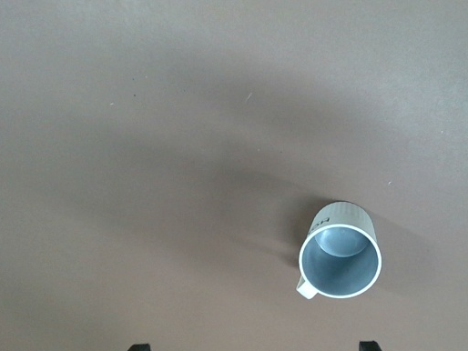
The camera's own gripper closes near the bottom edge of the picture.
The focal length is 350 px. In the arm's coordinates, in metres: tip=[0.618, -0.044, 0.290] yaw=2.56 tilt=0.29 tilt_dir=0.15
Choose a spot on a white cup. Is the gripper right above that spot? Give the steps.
White cup: at (339, 261)
Going straight down, the gripper lands at: (320, 195)
Error right in the picture ≈ 0.027 m
Error up in the picture ≈ -0.081 m
Picture right, in the arm's axes = (cos(yaw), sin(yaw)) = (cos(2.56), sin(2.56)) = (-0.836, 0.549)
Picture up, in the arm's axes = (-sin(yaw), cos(yaw)) = (-0.549, -0.836)
Move = error right · picture right + error up · picture up = 0.027 · (-0.836, 0.549) + (-0.081) · (-0.549, -0.836) = (0.022, 0.083) m
Target = tip + move = (0.618, -0.044) + (0.022, 0.083) = (0.640, 0.039) m
Length of the move = √(0.022² + 0.083²) = 0.086 m
Lined up (within 0.02 m)? 0.086 ≥ 0.02, so no
